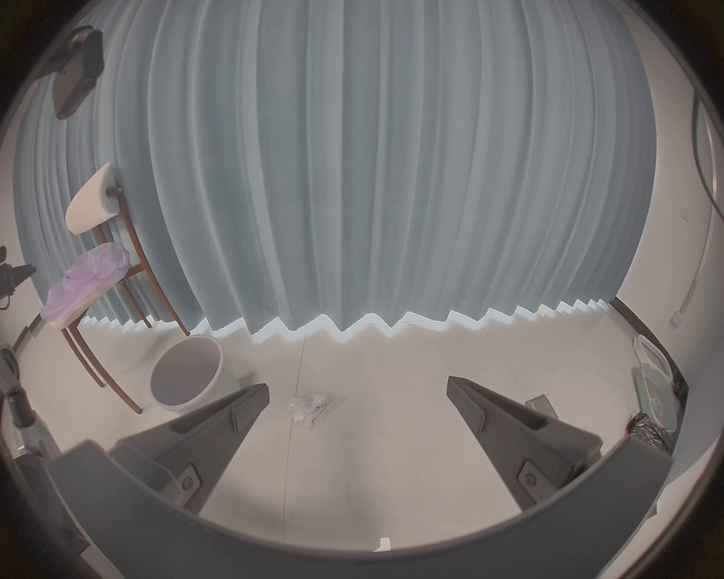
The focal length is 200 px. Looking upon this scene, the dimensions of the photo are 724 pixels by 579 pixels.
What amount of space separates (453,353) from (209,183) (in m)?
0.99

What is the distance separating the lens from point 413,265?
666 millimetres

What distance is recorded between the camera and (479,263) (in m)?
0.64

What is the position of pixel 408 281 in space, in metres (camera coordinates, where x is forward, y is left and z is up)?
(0.693, -0.168, 0.033)

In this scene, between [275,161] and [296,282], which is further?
[296,282]

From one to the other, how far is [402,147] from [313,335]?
2.373 ft

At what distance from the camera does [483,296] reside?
72.2 centimetres

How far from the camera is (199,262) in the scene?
59.2cm

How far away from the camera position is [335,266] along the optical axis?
23.37 inches

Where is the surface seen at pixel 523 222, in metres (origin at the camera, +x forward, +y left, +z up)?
(0.542, -0.568, 0.238)

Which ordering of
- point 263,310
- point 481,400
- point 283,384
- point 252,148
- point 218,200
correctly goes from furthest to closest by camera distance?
point 263,310 > point 283,384 > point 218,200 > point 252,148 > point 481,400

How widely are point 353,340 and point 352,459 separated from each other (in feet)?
1.39

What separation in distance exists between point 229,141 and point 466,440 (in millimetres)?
1096

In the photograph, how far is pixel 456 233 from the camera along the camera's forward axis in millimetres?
583

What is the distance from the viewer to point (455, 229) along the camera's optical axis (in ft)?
1.89

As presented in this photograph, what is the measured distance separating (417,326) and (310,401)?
0.52 m

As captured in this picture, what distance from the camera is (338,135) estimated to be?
38.5 cm

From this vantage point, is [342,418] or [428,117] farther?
[342,418]

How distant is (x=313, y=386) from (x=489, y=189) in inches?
32.79

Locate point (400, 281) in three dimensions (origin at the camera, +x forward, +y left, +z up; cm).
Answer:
(64.5, -12.8, 3.1)

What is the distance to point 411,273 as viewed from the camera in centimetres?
68.4

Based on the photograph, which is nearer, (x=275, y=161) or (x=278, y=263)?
(x=275, y=161)

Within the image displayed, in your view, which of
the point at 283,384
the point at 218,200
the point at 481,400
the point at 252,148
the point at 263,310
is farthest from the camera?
the point at 263,310
